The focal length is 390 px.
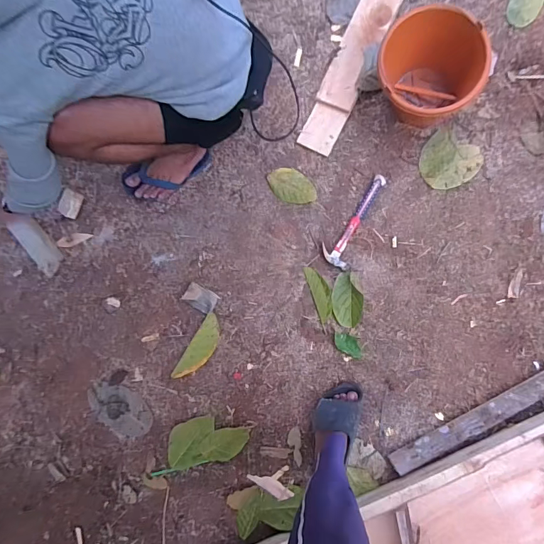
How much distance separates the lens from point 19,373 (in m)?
1.171

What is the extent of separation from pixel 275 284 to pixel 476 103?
2.385 feet

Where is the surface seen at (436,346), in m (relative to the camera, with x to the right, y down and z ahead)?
(0.441, 0.201, 0.967)

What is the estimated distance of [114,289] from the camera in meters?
1.154

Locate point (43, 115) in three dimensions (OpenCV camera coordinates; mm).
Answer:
(-370, -251, 717)

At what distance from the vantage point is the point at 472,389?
3.070 ft

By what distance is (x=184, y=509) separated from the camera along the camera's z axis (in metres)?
1.052

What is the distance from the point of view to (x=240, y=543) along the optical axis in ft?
3.287

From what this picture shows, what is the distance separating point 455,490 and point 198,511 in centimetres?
69.7

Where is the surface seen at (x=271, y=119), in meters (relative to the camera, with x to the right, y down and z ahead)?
(0.008, -0.416, 1.130)

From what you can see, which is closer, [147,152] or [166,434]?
[147,152]

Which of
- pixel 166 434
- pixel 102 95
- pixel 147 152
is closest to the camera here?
pixel 102 95

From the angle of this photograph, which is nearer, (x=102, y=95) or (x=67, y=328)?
(x=102, y=95)

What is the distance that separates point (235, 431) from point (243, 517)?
0.235 m

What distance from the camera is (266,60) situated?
0.971m

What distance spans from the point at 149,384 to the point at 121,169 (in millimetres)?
620

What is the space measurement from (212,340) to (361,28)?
0.940m

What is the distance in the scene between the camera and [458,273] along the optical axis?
3.224ft

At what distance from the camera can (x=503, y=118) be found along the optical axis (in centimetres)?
101.5

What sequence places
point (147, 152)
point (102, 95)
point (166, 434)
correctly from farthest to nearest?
1. point (166, 434)
2. point (147, 152)
3. point (102, 95)

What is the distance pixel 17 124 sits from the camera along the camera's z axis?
711 millimetres

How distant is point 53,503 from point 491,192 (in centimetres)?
148.5

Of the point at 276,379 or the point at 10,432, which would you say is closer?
the point at 276,379
